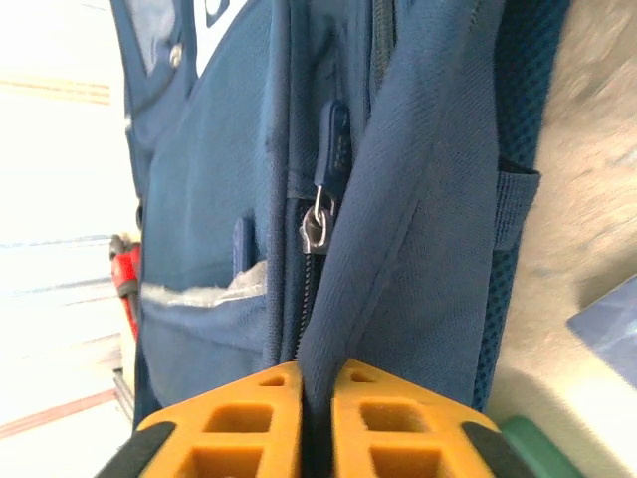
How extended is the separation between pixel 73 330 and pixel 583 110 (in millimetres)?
726

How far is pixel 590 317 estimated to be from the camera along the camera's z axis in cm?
13.5

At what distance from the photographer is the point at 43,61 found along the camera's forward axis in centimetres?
52.5

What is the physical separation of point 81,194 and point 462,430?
2.165 feet

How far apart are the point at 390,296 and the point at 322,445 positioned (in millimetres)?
42

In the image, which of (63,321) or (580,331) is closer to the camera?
(580,331)

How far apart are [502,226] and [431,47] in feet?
0.248

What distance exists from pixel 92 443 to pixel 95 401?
0.089 metres

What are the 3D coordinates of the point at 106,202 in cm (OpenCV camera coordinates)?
(-33.2, -5.4, 61.8)

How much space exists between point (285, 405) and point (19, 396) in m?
0.746

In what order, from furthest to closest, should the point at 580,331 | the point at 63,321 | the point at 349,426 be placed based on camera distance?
the point at 63,321 > the point at 580,331 > the point at 349,426

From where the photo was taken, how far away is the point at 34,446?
0.650m

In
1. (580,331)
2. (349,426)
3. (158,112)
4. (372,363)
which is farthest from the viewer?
(158,112)

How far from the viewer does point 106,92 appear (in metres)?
0.581

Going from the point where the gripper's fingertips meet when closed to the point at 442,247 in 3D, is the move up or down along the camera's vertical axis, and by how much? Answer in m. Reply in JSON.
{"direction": "up", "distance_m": 0.031}

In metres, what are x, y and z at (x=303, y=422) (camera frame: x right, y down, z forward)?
(-0.002, 0.033, 0.070)

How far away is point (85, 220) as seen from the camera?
605 millimetres

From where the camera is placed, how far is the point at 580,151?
14.1cm

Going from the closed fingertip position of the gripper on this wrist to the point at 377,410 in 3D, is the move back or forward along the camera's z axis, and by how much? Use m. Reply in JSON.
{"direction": "back", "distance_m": 0.022}

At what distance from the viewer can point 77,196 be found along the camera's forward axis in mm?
590

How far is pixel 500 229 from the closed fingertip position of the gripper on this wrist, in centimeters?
8.0

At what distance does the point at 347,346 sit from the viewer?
0.251ft

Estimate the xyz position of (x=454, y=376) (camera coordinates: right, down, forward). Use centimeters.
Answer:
(4.2, 4.2, 11.8)

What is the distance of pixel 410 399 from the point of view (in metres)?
0.071

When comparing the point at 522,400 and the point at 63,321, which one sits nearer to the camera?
the point at 522,400

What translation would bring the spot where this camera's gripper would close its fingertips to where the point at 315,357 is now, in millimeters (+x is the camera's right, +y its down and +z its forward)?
(-1, -10, -18)
